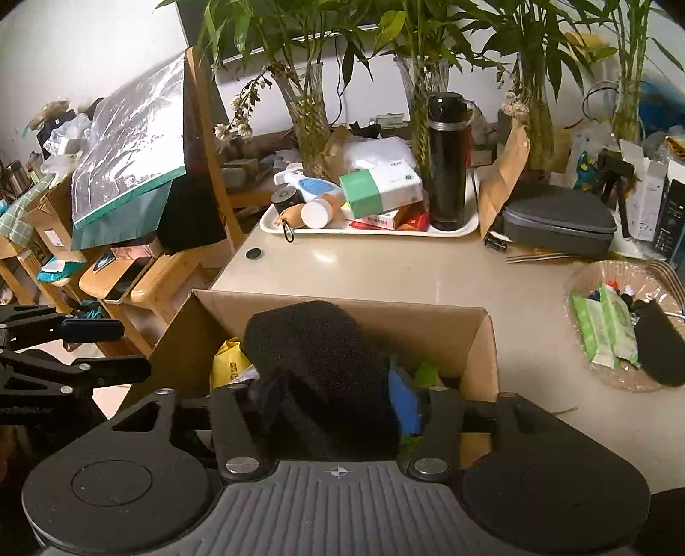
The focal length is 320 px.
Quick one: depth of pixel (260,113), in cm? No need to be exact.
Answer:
114 cm
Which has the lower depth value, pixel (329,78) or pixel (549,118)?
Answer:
Pixel (549,118)
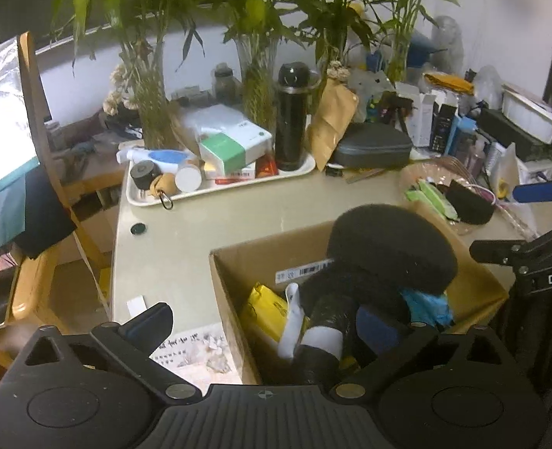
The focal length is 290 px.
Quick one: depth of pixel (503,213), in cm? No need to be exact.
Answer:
56 cm
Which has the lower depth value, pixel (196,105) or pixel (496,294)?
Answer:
Pixel (496,294)
